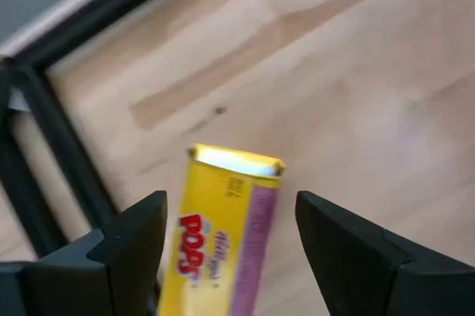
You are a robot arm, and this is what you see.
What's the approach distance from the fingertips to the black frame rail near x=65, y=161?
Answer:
Around 12.8 centimetres
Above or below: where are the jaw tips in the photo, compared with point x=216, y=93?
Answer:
Below
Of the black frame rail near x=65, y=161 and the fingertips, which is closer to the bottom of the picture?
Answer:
The fingertips
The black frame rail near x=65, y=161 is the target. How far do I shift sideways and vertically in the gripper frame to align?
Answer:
12.9 centimetres left; 3.3 centimetres down
